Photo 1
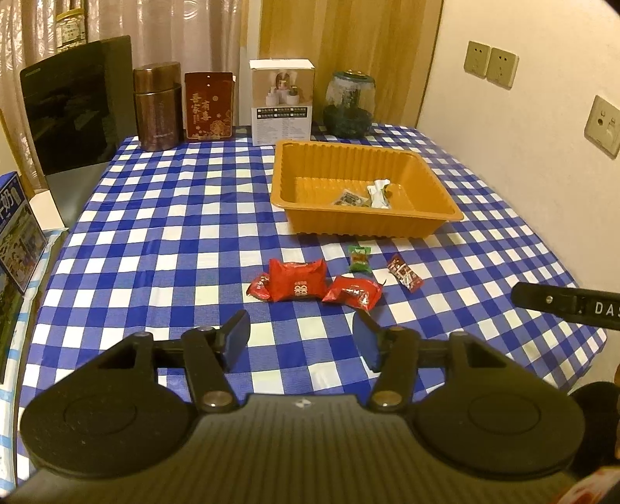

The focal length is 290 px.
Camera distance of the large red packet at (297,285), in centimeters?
30.6 cm
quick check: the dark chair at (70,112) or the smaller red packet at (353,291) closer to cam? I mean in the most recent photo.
the smaller red packet
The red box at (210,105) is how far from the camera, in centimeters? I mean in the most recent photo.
55.0 cm
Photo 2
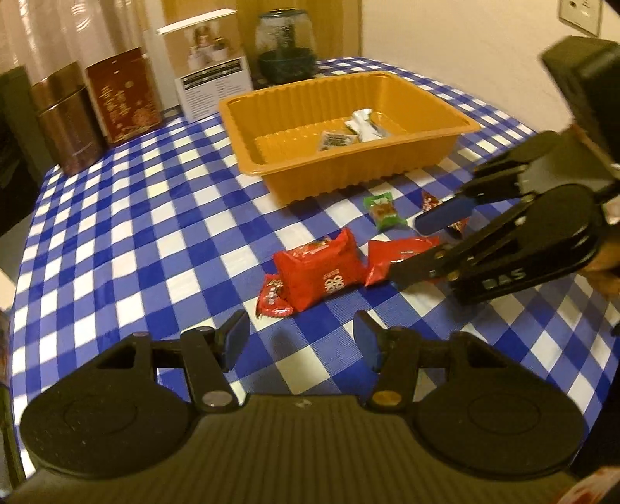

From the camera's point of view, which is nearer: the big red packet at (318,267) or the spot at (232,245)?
the big red packet at (318,267)
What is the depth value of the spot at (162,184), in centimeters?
33.4 cm
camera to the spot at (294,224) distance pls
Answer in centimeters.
27.2 cm
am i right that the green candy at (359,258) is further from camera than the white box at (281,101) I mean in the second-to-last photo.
no
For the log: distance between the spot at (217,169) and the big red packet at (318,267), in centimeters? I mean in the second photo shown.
21.8 cm
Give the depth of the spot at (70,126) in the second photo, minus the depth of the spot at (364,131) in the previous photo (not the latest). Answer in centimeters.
-33.6 cm
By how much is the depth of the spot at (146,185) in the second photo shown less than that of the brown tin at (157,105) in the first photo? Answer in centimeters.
16.3 cm
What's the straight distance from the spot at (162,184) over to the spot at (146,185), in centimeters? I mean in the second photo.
2.8 cm
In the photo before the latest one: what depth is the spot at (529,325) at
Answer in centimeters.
29.7 cm
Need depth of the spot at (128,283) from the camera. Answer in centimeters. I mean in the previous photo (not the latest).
30.4 cm
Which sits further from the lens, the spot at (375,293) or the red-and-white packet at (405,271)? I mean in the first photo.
the red-and-white packet at (405,271)
